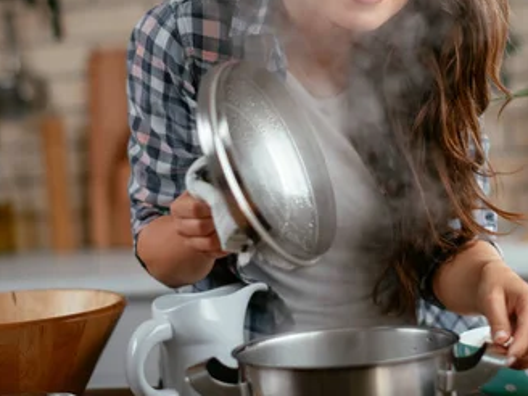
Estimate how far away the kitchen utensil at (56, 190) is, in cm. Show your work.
Opposite edges: (50, 114), (65, 250)
True size ≈ 36.7 cm
Size in pixels = √((65 - 50)² + (250 - 114)²) = 137 px
Focal length ≈ 1140 px
Distance = focal length × true size / size in pixels = 1140 × 36.7 / 137 = 305.4 cm
